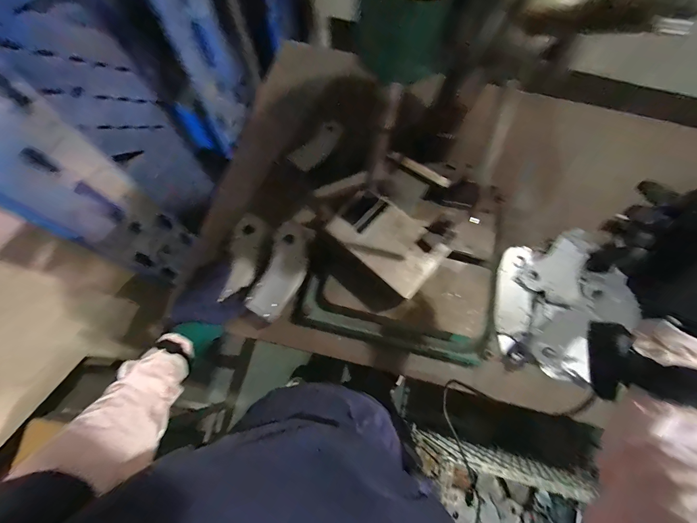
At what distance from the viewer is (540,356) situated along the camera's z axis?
555 millimetres

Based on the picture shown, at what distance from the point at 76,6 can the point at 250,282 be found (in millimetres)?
594

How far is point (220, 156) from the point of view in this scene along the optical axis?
0.987 m

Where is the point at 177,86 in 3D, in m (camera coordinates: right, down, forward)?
(-0.444, -0.456, 0.807)

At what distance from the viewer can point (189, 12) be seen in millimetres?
639

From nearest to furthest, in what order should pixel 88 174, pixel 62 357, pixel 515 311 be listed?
pixel 88 174
pixel 515 311
pixel 62 357

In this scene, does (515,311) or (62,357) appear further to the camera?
(62,357)

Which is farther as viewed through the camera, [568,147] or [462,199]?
[568,147]

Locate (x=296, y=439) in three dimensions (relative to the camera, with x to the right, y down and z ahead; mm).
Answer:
(-44, 152, 262)

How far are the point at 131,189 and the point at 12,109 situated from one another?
8.73 inches

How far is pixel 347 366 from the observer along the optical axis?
1.239 meters

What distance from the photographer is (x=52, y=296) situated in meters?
0.729

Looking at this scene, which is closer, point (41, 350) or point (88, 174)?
point (88, 174)

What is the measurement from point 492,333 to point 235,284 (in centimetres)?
49.2

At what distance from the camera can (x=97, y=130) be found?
0.648 metres

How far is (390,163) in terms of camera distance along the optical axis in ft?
1.947

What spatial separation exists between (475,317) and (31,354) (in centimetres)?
97.1

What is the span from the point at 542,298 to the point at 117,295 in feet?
3.587

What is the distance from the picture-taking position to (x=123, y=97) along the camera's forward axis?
687 millimetres

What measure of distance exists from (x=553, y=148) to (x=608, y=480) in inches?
27.76

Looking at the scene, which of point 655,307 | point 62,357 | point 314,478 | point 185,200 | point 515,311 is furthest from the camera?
point 185,200

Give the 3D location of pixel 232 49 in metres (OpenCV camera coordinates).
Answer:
(-0.289, -0.531, 0.772)

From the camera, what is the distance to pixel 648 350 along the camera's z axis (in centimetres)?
25.5
